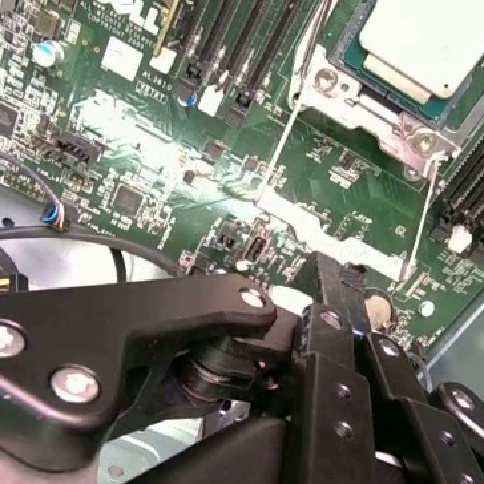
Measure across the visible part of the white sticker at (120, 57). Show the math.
Physical size ≈ 1.4 cm
Opposite edges: (105, 50), (138, 66)
Size in pixels = sqrt((138 - 105)^2 + (66 - 50)^2) = 37 px
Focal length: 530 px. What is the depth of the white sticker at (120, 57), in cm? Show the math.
Distance = focal length * physical size / size in pixels = 530 * 1.4 / 37 = 20.1 cm
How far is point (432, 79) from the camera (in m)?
0.194
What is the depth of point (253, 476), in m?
0.075
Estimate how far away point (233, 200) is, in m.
0.230
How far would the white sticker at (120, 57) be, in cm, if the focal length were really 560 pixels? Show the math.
Distance = focal length * physical size / size in pixels = 560 * 1.4 / 37 = 21.2 cm
